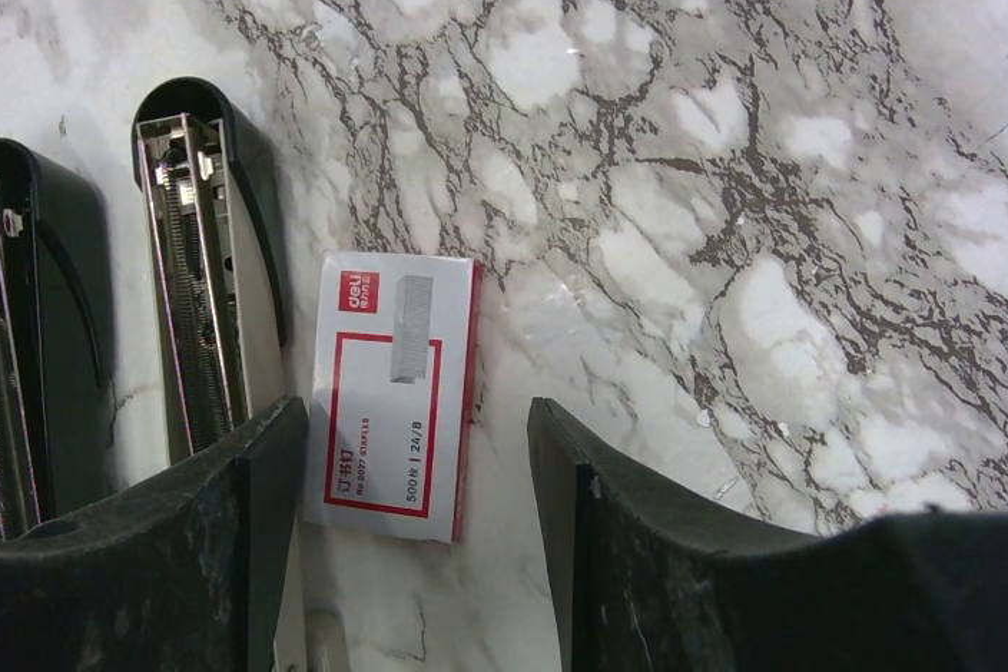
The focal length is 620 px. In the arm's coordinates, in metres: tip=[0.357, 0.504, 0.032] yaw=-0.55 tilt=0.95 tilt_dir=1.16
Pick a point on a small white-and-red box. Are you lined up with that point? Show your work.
Small white-and-red box: pixel (390, 417)
Where the gripper would land if it went straight down: (423, 409)
Gap right in the picture ≈ -0.009 m
Gap up in the picture ≈ -0.002 m
Picture right, in the arm's axes = (cos(yaw), sin(yaw)) = (cos(-0.55), sin(-0.55)) = (0.853, -0.523)
Picture up, in the arm's axes = (-sin(yaw), cos(yaw)) = (0.523, 0.853)
Move = gap right × picture right + gap up × picture up = -0.009 × (0.853, -0.523) + (-0.002) × (0.523, 0.853) = (-0.009, 0.003) m
Target = tip + move = (0.357, 0.504) + (-0.009, 0.003) = (0.348, 0.507) m
Distance to move = √((-0.009)² + 0.003²) = 0.009 m
Lined up (within 0.02 m)? 0.009 < 0.02, so yes
